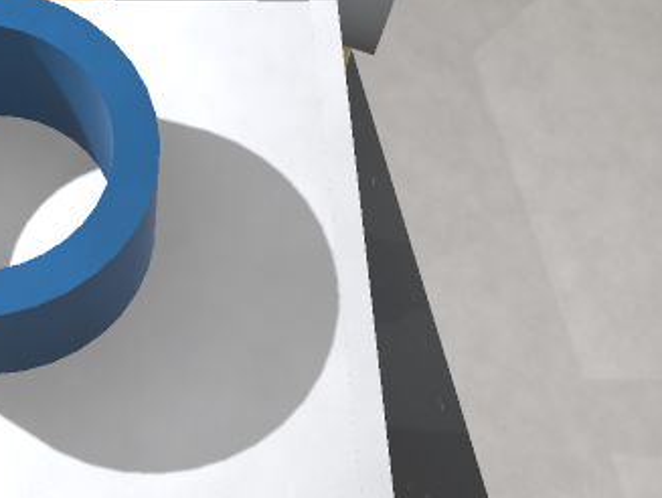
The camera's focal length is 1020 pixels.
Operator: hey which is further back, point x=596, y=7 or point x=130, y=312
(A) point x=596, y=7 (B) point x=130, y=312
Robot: A
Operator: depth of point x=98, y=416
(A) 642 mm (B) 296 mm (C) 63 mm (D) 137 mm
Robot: B
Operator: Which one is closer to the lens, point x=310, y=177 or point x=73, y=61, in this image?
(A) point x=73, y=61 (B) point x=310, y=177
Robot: A
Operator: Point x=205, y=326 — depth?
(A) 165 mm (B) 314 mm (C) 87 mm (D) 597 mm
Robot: B
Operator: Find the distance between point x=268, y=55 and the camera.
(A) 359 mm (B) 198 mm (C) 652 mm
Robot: A
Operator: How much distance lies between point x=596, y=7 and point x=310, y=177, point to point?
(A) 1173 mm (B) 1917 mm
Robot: B
